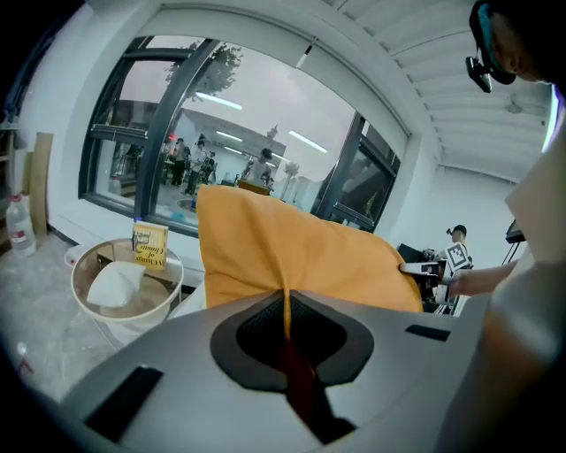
Query: How far away from the viewer does point x=328, y=135 sit?
Result: 1212 millimetres
Query: Which one is less deep in the scene, point x=165, y=291 or point x=190, y=143?
Result: point x=165, y=291
Query: point x=225, y=112 further than 600 millimetres from cam
Result: yes
Query: Between point x=366, y=226 and point x=199, y=161, what's closest to the camera?
Result: point x=199, y=161
Query: Tell me how far it is between point x=211, y=138 and point x=328, y=135.
Result: 1157 millimetres
Query: Please report the distance between the lens and point x=211, y=138.
Result: 1016 millimetres
Query: Let me check the distance from point x=225, y=112 to point x=199, y=161.
Result: 518 millimetres
